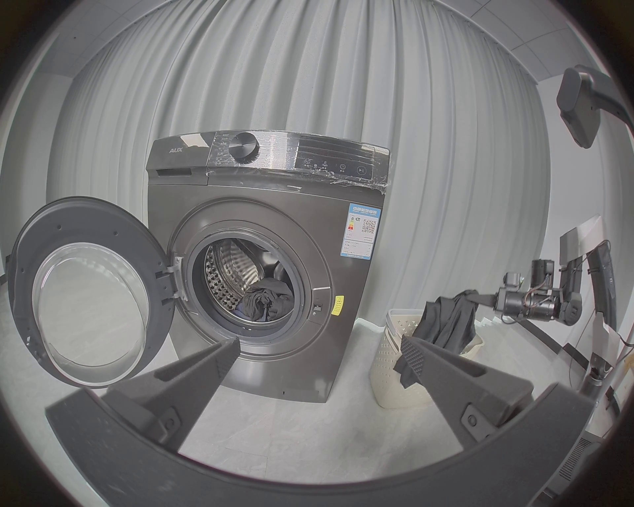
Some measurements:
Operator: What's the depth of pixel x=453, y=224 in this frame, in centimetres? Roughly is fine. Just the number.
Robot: 89
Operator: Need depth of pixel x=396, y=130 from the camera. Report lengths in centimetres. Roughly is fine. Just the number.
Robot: 76
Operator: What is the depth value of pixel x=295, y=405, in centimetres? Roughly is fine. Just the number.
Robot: 52
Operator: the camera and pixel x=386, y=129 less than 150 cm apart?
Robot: yep
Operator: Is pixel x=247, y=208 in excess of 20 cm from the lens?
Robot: yep
